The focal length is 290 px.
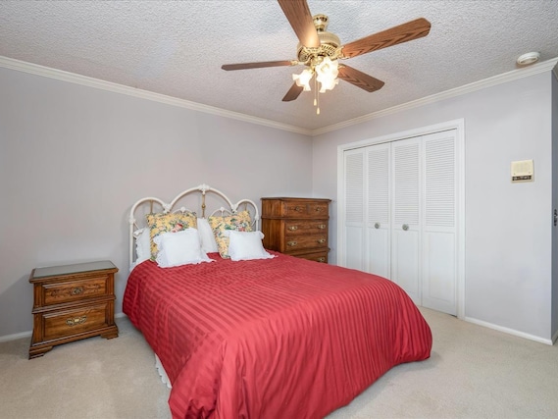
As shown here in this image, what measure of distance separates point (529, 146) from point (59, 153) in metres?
4.31

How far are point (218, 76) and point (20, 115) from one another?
1.79 meters

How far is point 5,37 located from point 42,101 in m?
0.58

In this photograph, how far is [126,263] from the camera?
9.81 ft

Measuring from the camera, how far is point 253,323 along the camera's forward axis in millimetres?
1415

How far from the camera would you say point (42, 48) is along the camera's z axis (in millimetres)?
2213

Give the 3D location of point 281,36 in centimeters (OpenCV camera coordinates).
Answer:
(2, -125, 210)

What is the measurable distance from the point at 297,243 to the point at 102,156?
98.2 inches

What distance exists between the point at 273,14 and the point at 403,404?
2.54m

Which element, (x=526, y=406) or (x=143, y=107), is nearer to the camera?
(x=526, y=406)

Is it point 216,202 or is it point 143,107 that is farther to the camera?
point 216,202

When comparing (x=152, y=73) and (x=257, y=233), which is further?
(x=257, y=233)

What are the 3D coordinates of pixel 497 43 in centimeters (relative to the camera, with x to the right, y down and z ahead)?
(165, -125, 225)

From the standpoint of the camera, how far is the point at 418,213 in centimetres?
352

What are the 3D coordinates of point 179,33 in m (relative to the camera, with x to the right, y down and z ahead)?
(-0.72, -1.26, 2.05)

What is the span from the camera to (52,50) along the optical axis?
7.34 feet

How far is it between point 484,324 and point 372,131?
2520 mm

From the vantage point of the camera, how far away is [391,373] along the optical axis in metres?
2.06

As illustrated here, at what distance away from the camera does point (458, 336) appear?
2707 millimetres

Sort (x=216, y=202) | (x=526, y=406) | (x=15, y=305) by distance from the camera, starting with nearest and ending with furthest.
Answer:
(x=526, y=406), (x=15, y=305), (x=216, y=202)

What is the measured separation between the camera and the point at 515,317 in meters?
2.77

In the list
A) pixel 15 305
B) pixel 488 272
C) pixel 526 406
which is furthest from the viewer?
pixel 488 272

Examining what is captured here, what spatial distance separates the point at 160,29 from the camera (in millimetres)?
2004
